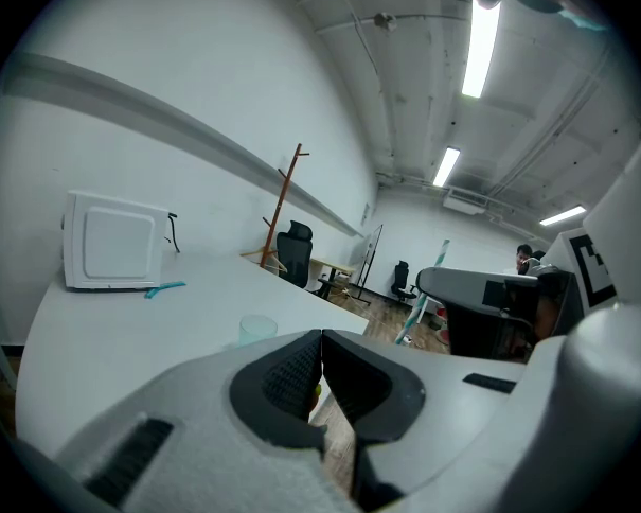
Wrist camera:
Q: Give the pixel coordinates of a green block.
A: not in the image
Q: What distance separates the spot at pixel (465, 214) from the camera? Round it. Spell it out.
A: three hundred forty-seven centimetres
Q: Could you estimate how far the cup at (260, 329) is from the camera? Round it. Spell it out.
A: thirty-two centimetres
